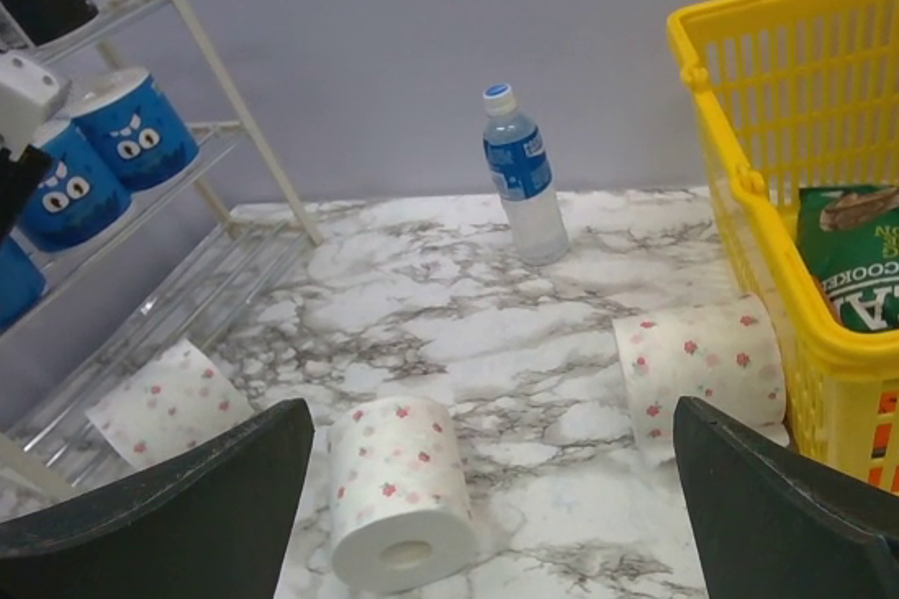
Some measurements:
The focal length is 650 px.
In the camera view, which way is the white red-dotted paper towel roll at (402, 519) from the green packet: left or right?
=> Left.
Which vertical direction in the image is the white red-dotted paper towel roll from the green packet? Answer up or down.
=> Down.
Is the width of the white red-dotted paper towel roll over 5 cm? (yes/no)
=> Yes.
